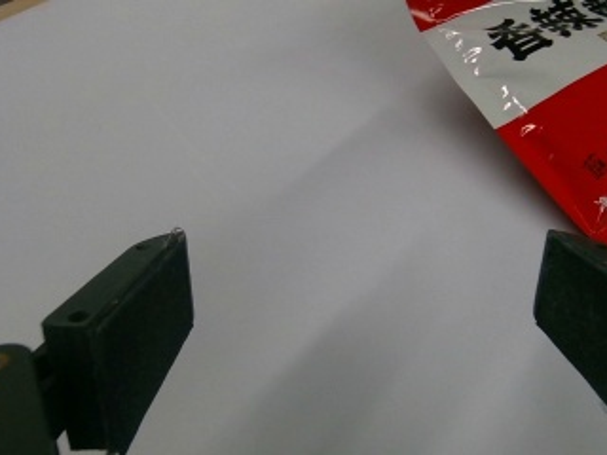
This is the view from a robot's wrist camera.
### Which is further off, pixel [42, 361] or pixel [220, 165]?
Pixel [220, 165]

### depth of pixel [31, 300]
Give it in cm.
About 17.6 cm

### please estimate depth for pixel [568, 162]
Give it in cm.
About 16.8 cm

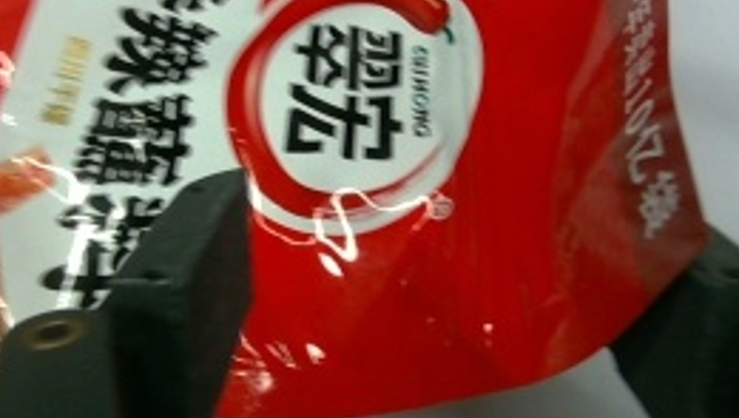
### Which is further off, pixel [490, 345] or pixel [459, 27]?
Pixel [459, 27]

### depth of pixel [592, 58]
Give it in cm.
About 13.6 cm

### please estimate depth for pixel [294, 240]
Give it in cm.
About 13.1 cm

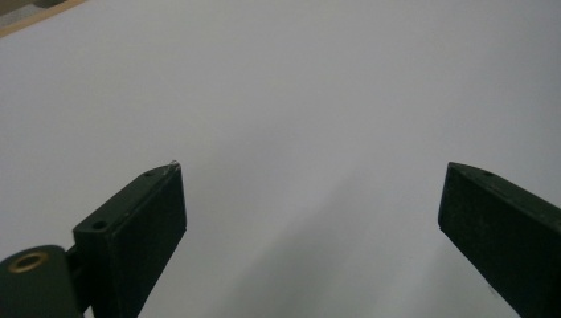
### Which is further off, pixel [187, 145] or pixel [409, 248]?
Pixel [187, 145]

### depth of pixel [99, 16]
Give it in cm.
About 31.9 cm

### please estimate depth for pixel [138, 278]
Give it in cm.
About 7.0 cm

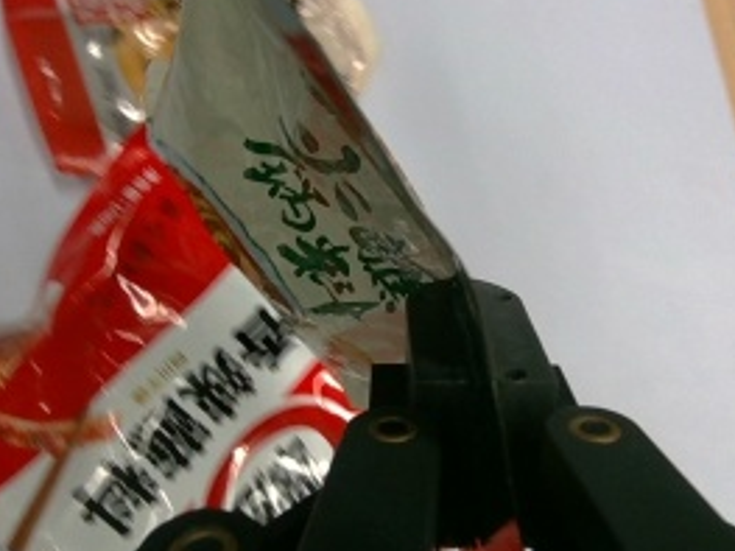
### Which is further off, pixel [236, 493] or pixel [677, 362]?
Pixel [677, 362]

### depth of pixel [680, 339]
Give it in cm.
About 36.1 cm

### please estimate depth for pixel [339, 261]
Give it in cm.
About 12.5 cm

